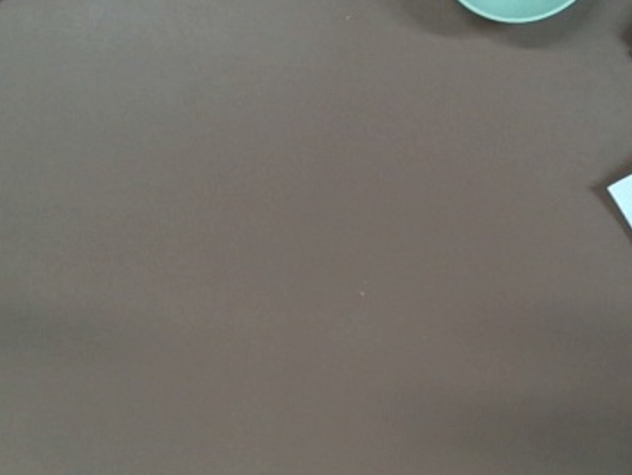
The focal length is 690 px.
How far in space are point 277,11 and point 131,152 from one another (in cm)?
15.8

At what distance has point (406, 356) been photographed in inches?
22.17

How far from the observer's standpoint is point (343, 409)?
0.58 meters

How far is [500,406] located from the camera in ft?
1.85

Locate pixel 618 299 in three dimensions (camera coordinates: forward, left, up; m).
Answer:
(0.539, -0.242, -0.049)

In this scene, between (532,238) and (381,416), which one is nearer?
(532,238)

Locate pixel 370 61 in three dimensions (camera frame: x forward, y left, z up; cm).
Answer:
(52.8, -4.2, 13.3)

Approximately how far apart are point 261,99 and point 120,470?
34.2 cm

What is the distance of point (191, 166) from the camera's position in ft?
1.82

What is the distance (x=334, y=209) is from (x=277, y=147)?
2.60 inches

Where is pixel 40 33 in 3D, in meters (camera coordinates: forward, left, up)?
(0.548, 0.212, 0.157)

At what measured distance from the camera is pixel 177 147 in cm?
55.3

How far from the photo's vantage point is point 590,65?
0.51 metres

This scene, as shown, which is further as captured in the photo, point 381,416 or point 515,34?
point 381,416

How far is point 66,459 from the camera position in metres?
0.61

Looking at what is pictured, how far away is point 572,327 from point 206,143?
0.33 meters

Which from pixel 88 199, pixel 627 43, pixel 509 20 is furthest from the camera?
pixel 88 199

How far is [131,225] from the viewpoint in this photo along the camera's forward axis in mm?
567

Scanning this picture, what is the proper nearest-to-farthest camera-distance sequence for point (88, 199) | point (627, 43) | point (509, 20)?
point (509, 20)
point (627, 43)
point (88, 199)

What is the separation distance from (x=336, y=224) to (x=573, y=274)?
0.19 m

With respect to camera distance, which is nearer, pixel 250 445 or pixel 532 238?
pixel 532 238

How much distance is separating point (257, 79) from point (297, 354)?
22.2 cm

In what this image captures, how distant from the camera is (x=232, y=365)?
578 mm
